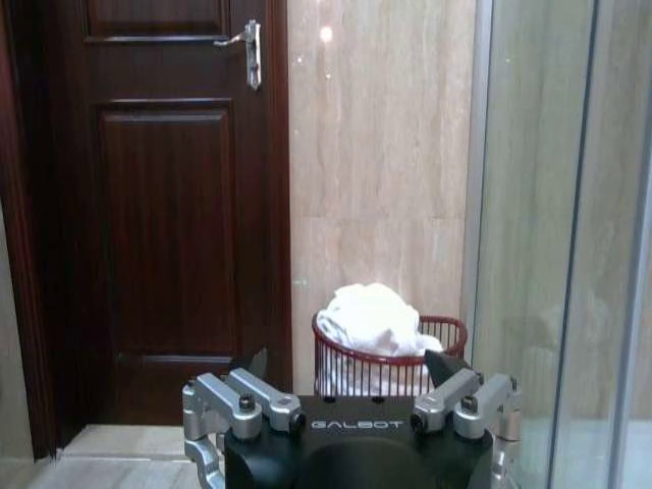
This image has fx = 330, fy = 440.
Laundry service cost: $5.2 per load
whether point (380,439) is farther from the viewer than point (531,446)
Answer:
no
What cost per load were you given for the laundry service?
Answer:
$5.2 per load
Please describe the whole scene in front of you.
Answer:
A dark brown paneled door with a silver handle stands on the left, next to a beige stone-look wall. A reddish-brown basket filled with white fabric sits against the wall, and glass panels run along the right side. My black and silver gripper is visible at the bottom of the view.
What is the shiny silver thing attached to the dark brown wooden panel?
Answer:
It is a door handle.
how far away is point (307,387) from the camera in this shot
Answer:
101.5 cm
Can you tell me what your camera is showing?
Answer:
My camera shows a room with a dark wooden door, a beige wall, a basket of white cloth and glass panels, with my gripper at the bottom.
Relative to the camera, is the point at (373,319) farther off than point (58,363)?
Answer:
no
